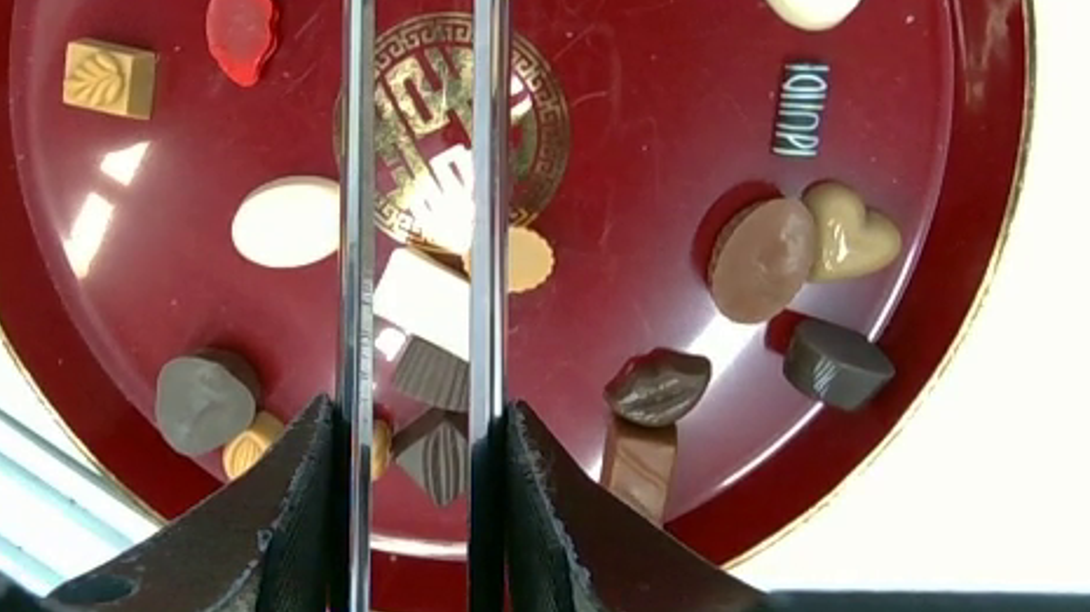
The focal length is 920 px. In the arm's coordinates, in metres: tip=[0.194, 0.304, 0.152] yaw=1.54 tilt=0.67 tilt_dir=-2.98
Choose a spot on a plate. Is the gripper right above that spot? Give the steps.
Plate: at (650, 55)
Spot straight below the gripper: (494, 268)
Offset right in the image ≈ 0.043 m
Offset up in the image ≈ 0.062 m
Image right, in the arm's axes = (cos(yaw), sin(yaw)) = (cos(1.54), sin(1.54)) = (0.031, 1.000)
Image up, in the arm's axes = (-sin(yaw), cos(yaw)) = (-1.000, 0.031)
Move = offset right * image right + offset up * image up = 0.043 * (0.031, 1.000) + 0.062 * (-1.000, 0.031) = (-0.061, 0.045) m
Goal = tip + move = (0.194, 0.304) + (-0.061, 0.045) = (0.133, 0.349) m
Distance to move = sqrt((-0.061)^2 + 0.045^2) = 0.076 m
Lined up (within 0.02 m)? 0.076 >= 0.02, so no
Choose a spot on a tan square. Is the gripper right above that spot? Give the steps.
Tan square: at (109, 78)
Spot straight below the gripper: (494, 268)
Offset right in the image ≈ -0.111 m
Offset up in the image ≈ 0.056 m
Image right, in the arm's axes = (cos(yaw), sin(yaw)) = (cos(1.54), sin(1.54)) = (0.031, 1.000)
Image up, in the arm's axes = (-sin(yaw), cos(yaw)) = (-1.000, 0.031)
Move = offset right * image right + offset up * image up = -0.111 * (0.031, 1.000) + 0.056 * (-1.000, 0.031) = (-0.059, -0.109) m
Goal = tip + move = (0.194, 0.304) + (-0.059, -0.109) = (0.135, 0.195) m
Distance to move = sqrt((-0.059)^2 + (-0.109)^2) = 0.124 m
Lined up (within 0.02 m)? 0.124 >= 0.02, so no
